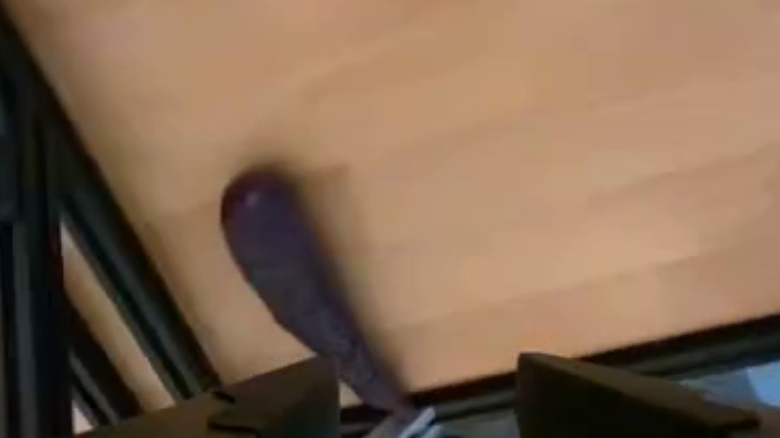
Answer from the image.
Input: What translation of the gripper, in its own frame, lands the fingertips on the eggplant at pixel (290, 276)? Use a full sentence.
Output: Shift 1.6 in to the left, 2.2 in down and 8.0 in forward.
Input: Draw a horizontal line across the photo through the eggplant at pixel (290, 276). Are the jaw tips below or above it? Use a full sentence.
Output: The jaw tips appear below the eggplant at pixel (290, 276) in the photo.
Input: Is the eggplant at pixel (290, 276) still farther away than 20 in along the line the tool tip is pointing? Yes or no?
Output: no
